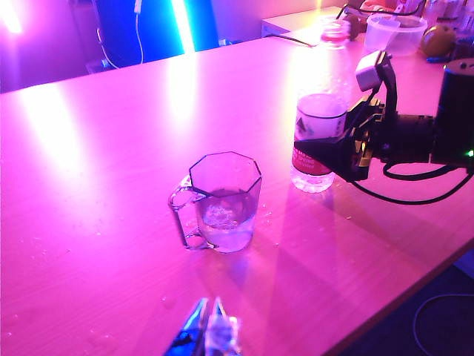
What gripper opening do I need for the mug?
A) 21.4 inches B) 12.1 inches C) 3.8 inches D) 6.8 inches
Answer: C) 3.8 inches
